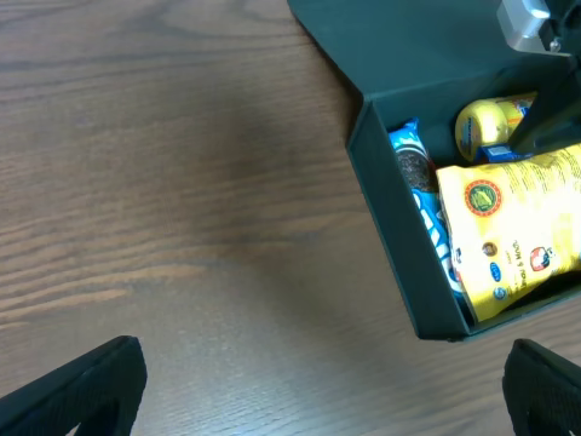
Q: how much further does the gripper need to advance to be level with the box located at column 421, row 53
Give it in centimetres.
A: The box located at column 421, row 53 is 29.1cm ahead.
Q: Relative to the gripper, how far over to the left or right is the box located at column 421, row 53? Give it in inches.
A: Should be 3.4in to the right.
